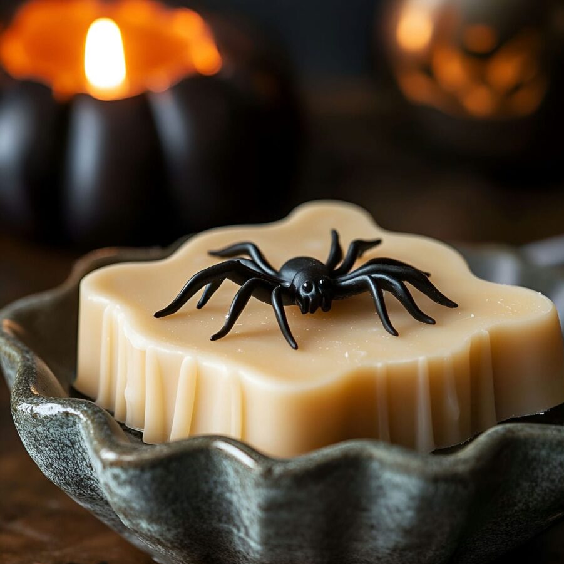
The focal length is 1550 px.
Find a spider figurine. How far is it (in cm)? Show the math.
Location: (308, 283)
Endpoints: (154, 314), (449, 298)
Size in the image = sqrt((449 - 154)**2 + (314 - 298)**2) = 295 px
Real size ~ 5.1 cm
Depth = focal length * real size / size in the image = 1550 * 5.1 / 295 = 26.8 cm
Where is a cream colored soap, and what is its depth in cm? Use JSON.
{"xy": [329, 352], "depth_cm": 25.4}
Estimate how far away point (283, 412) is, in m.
0.243
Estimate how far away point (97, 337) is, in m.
0.277
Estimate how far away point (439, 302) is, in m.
0.269
